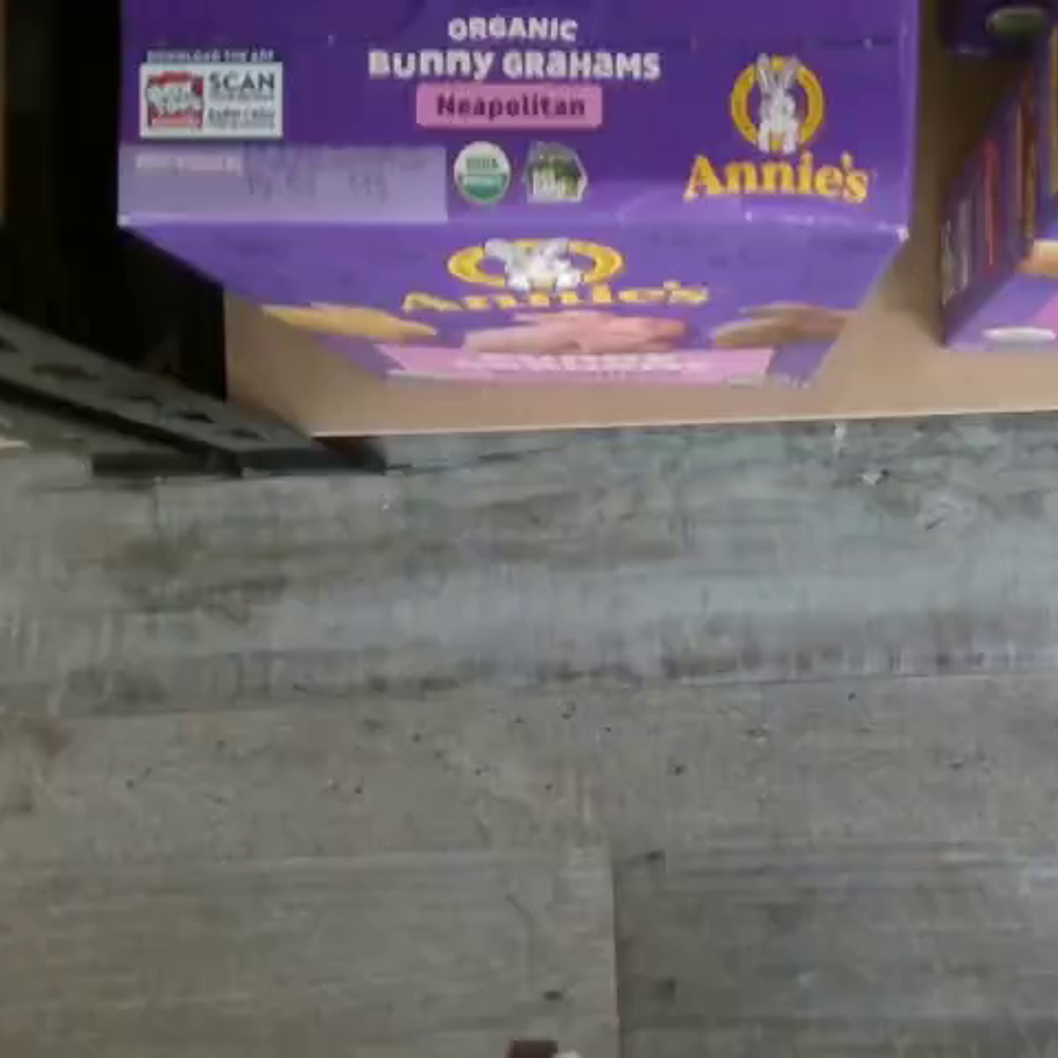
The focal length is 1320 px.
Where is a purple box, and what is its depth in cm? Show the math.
Location: (554, 188)
Edges: (122, 191), (911, 191)
Size in the image = 911 - 122 = 789 px
True size ≈ 13.5 cm
Distance = focal length * true size / size in the image = 1320 * 13.5 / 789 = 22.6 cm
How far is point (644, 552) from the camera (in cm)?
49.8
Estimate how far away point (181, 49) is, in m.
0.23
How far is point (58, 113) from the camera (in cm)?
37.1
